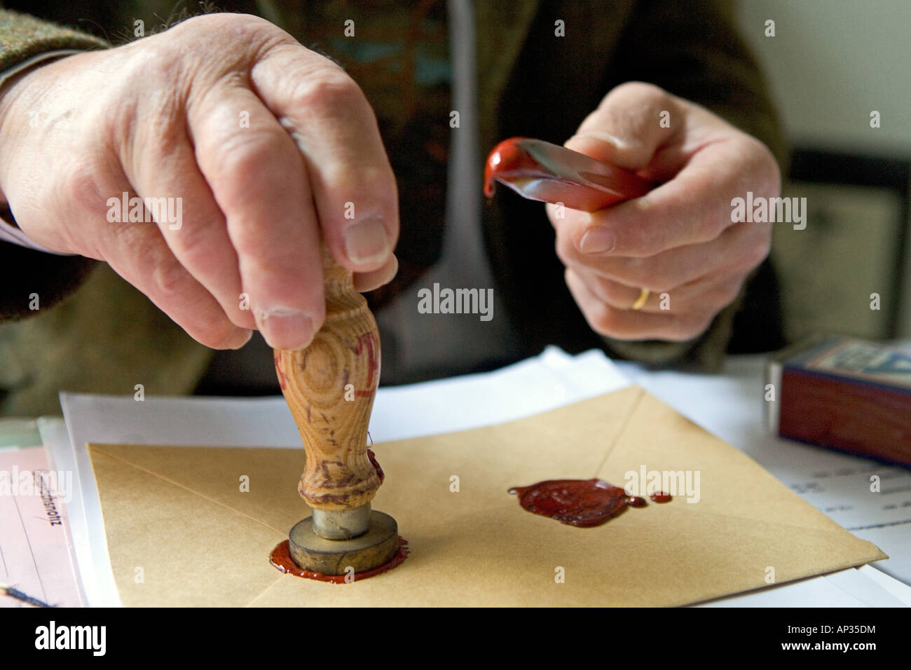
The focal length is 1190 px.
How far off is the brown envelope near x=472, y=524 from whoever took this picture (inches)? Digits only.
12.9
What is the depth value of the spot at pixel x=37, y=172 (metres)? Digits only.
0.301
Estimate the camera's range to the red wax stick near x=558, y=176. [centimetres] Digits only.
31.8
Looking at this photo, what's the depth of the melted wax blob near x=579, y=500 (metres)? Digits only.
0.341
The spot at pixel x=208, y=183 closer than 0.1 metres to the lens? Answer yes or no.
No
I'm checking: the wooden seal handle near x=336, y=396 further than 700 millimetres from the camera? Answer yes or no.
No
